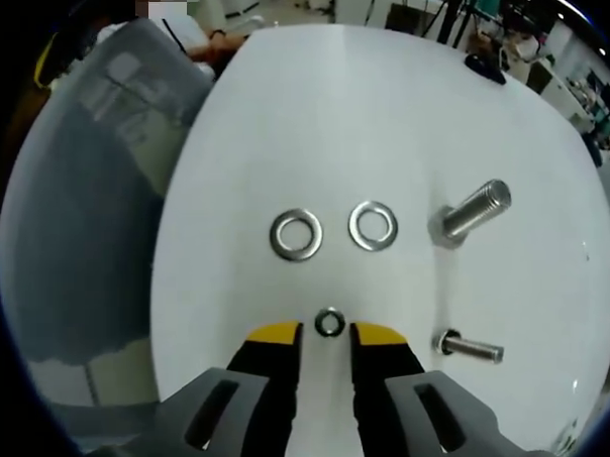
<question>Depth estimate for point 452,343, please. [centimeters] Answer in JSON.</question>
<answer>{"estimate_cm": 9.6}</answer>
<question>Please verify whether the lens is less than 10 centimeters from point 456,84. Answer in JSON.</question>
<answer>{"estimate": false}</answer>
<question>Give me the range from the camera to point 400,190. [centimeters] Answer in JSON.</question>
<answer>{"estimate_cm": 15.0}</answer>
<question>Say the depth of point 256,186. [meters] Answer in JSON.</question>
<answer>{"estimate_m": 0.160}</answer>
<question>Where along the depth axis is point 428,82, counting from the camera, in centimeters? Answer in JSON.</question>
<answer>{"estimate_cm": 19.8}</answer>
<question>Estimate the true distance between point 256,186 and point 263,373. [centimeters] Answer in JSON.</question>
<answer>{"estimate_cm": 13.0}</answer>
